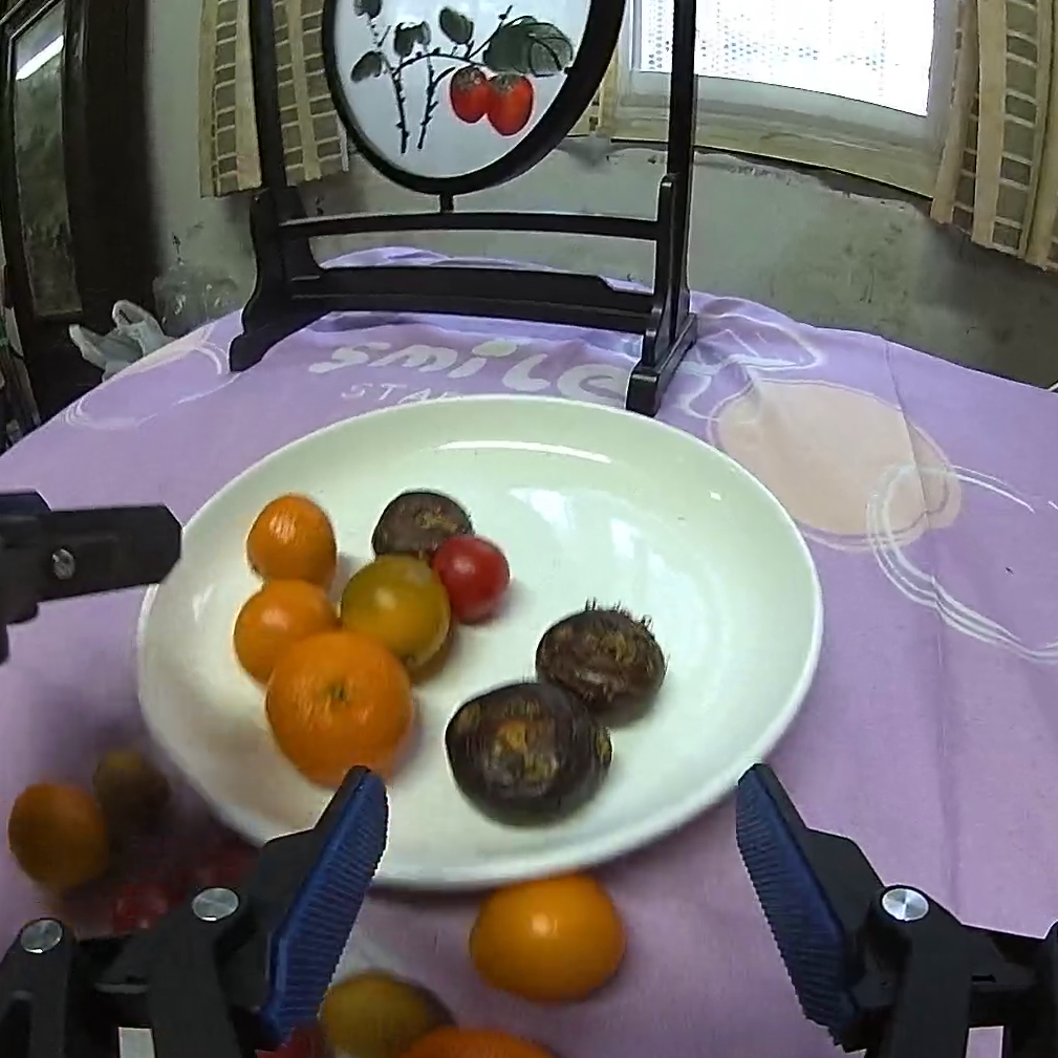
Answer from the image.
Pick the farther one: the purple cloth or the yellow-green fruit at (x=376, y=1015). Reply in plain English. Between the purple cloth and the yellow-green fruit at (x=376, y=1015), the object deeper in the scene is the purple cloth.
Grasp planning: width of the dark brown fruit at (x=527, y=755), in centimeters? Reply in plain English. The real width of the dark brown fruit at (x=527, y=755) is roughly 4.1 centimeters.
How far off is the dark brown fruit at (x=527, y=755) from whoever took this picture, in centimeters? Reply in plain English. Along the camera's viewing axis, the dark brown fruit at (x=527, y=755) is 17.1 centimeters out.
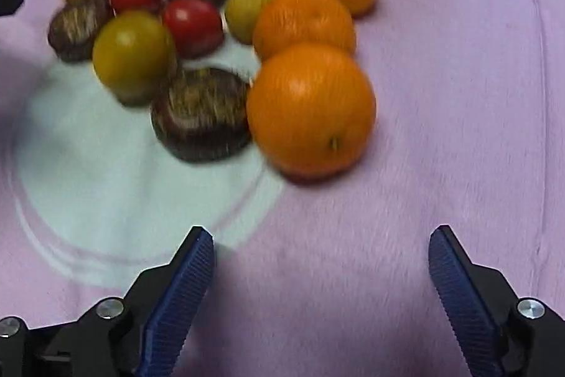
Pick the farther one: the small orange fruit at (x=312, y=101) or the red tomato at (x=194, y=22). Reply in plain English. Between the small orange fruit at (x=312, y=101) and the red tomato at (x=194, y=22), the object deeper in the scene is the red tomato.
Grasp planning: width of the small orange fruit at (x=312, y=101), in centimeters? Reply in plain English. The real width of the small orange fruit at (x=312, y=101) is roughly 4.3 centimeters.
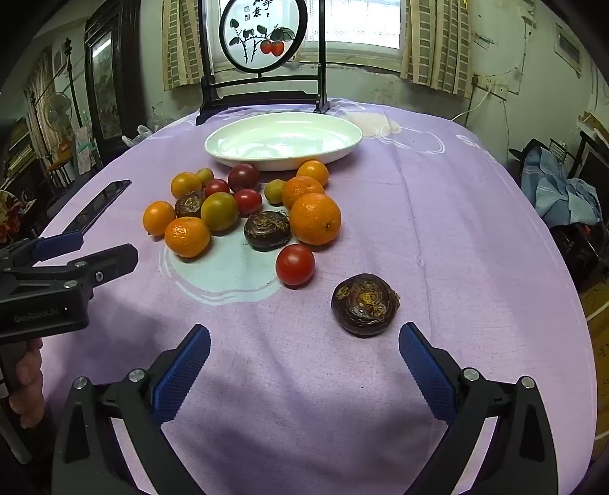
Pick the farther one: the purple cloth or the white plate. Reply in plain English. Between the purple cloth and the white plate, the object deeper in the scene is the white plate.
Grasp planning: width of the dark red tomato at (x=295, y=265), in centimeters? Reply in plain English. The real width of the dark red tomato at (x=295, y=265) is roughly 2.9 centimeters.
